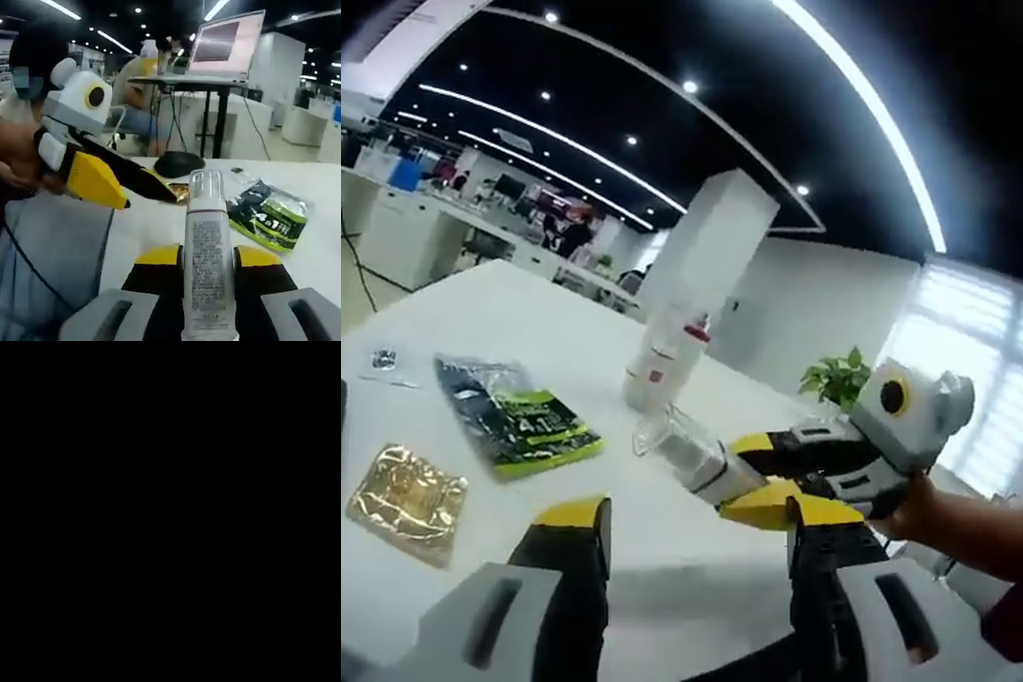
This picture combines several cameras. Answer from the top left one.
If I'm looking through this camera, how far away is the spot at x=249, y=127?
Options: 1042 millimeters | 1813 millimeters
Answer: 1813 millimeters
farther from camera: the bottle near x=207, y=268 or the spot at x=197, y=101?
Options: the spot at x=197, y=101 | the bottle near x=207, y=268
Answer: the spot at x=197, y=101
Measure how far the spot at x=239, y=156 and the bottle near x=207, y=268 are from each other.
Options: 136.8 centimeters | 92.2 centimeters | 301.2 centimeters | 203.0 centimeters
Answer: 203.0 centimeters
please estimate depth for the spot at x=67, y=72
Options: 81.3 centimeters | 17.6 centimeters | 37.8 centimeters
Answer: 17.6 centimeters
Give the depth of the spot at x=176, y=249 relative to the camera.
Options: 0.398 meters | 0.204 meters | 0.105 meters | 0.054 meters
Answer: 0.105 meters
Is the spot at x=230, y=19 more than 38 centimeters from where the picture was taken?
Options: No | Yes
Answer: Yes
